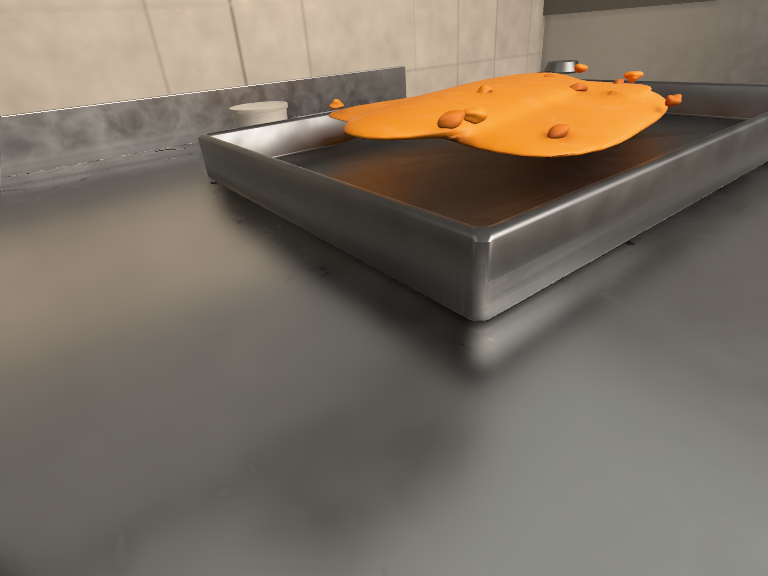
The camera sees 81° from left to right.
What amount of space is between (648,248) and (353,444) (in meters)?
0.384

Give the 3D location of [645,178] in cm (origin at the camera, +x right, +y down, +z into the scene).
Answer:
(26.6, -11.1, 45.5)

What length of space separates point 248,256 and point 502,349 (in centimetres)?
31.9

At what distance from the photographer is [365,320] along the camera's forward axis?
0.388 metres

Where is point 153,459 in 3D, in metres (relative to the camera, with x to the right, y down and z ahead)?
(-0.140, 0.104, 0.271)

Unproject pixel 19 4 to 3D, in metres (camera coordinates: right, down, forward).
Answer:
(-1.088, -0.846, 1.336)

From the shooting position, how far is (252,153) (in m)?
0.638

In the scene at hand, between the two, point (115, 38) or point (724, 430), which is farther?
point (115, 38)

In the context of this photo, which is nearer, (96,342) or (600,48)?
(96,342)

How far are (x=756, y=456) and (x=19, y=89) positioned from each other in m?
1.913

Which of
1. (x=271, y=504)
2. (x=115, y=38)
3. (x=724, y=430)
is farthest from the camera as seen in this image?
(x=115, y=38)

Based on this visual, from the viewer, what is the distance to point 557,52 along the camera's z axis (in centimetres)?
272.8

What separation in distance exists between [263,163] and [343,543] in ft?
1.662

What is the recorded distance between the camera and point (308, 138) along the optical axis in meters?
0.927

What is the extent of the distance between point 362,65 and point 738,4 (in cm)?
170.8

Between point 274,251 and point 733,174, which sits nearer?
point 274,251

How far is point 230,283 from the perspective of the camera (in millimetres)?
466

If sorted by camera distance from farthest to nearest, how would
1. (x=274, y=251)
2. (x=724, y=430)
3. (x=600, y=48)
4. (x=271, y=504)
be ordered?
(x=600, y=48), (x=274, y=251), (x=724, y=430), (x=271, y=504)

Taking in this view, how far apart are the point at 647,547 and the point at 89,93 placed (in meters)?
1.884

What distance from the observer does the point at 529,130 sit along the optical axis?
22.57 inches

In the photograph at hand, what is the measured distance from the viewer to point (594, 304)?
0.386 meters

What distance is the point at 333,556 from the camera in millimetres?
213

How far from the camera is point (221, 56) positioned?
1.715m
